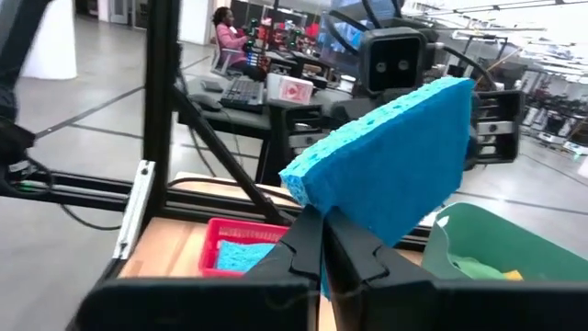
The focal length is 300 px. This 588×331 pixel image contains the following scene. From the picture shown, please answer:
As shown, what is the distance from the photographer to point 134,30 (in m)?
5.854

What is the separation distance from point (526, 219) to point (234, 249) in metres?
3.711

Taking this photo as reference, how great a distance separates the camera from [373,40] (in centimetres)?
23.6

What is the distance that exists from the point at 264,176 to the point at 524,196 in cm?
403.7

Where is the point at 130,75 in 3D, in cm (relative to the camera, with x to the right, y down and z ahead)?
(-248.8, -138.5, 449.9)

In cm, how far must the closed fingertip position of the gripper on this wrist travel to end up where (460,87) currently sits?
8.7

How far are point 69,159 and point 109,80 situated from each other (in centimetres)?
245.9

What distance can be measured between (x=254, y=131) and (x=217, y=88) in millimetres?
303

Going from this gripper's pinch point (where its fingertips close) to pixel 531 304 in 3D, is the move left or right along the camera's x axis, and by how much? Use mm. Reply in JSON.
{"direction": "right", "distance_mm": 17}

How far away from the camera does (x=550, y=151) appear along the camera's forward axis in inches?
201.65

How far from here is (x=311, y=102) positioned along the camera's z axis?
98.2 centimetres

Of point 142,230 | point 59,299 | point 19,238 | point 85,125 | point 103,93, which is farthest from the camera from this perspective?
point 103,93

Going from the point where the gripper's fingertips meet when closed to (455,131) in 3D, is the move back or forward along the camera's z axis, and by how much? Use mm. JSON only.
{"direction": "forward", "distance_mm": 32}

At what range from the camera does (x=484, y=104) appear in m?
0.236

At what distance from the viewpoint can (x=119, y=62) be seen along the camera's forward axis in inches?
197.26

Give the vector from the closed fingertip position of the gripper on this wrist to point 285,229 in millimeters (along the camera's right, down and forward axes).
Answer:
(-25, 82, 374)

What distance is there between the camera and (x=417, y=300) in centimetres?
3.9

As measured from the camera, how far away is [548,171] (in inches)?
201.19

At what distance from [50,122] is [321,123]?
3.229 metres

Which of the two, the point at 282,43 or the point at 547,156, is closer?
the point at 282,43

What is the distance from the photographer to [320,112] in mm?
244

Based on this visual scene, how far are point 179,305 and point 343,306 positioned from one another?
0.052 m

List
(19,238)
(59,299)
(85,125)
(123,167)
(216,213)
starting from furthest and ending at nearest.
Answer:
(85,125), (123,167), (19,238), (59,299), (216,213)

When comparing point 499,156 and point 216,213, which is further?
point 216,213

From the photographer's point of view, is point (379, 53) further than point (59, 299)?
No

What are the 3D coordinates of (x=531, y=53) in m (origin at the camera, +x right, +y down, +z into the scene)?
(3.560, -1.700, 4.437)

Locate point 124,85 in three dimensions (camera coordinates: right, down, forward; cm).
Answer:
(-233.0, -112.9, 407.7)
